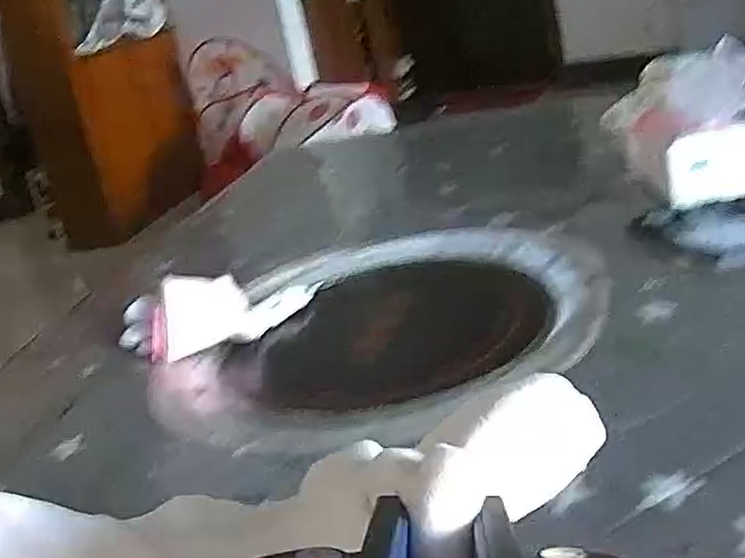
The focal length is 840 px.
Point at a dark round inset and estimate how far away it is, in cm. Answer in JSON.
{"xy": [394, 334], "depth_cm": 56.2}
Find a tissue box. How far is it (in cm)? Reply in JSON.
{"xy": [703, 165], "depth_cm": 64.0}
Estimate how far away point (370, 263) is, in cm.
68.9
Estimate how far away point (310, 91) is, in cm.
364.4
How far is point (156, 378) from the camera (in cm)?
56.5
